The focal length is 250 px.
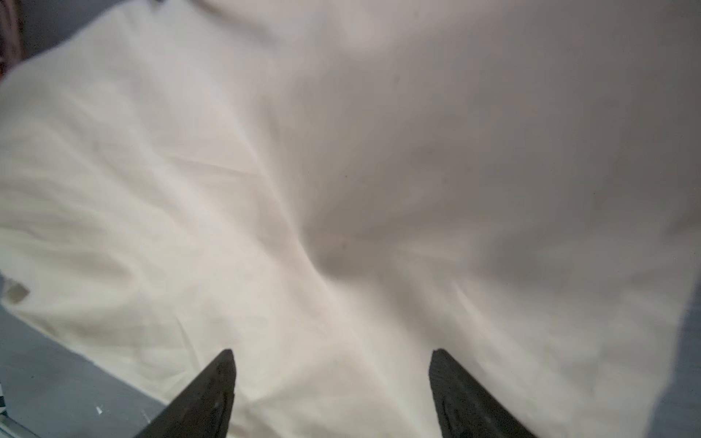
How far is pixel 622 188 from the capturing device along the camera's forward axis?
107 millimetres

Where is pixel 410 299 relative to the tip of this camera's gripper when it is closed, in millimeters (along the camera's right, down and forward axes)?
(45, -6, 53)

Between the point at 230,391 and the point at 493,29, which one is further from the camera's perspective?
the point at 493,29

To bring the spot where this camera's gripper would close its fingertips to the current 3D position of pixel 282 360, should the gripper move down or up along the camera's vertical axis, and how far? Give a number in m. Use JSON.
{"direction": "down", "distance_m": 0.046}

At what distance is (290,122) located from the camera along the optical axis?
153mm

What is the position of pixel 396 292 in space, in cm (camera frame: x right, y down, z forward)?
(3.6, 4.2, 14.9)

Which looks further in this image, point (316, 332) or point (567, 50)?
point (316, 332)

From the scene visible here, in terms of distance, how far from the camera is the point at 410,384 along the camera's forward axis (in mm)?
152

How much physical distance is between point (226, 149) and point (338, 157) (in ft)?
0.262

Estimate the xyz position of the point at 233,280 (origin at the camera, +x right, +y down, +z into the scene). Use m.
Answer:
(-0.078, 0.042, 0.184)

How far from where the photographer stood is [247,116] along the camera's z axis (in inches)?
6.31

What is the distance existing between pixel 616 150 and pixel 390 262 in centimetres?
11.1

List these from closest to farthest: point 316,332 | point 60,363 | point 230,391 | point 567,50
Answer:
point 230,391 < point 567,50 < point 316,332 < point 60,363

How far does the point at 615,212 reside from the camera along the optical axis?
109mm

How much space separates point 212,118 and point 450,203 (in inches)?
6.38

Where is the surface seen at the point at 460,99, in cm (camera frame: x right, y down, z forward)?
(6.2, -5.7, 12.4)

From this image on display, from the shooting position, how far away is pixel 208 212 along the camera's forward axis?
18.1cm

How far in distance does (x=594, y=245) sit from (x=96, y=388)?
0.501m

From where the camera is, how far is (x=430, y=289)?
143 mm

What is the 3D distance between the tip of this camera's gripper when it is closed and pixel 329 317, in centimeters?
7.0

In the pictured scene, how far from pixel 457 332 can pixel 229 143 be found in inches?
7.12

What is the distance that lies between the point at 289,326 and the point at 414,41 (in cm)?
18.0

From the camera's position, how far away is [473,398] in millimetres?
67

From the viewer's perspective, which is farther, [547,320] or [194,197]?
[194,197]

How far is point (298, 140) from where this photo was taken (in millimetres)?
153

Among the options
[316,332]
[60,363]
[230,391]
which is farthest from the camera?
[60,363]

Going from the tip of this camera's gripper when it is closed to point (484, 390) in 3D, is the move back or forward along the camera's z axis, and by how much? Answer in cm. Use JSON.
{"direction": "back", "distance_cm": 2.4}
